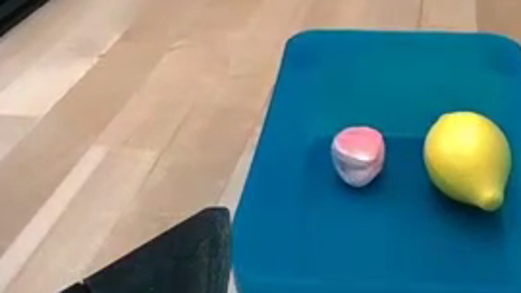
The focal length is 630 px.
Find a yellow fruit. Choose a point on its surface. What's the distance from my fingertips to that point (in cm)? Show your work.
Where the fingertips would meet: pixel (386, 239), depth ~ 11.0 cm
Yellow fruit: pixel (466, 141), depth ~ 30.8 cm
Ahead = object depth - fingertip depth = 30.8 - 11.0 = 19.8 cm
Right of the fingertips ~ 5.8 cm
Down from the fingertips ~ -1.4 cm
Straight-line distance = sqrt(ahead**2 + right**2 + down**2) = sqrt(19.8**2 + 5.8**2 + (-1.4)**2) = 20.7 cm
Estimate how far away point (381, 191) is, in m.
0.336
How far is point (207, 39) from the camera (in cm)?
49.9
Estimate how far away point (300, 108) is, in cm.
35.5
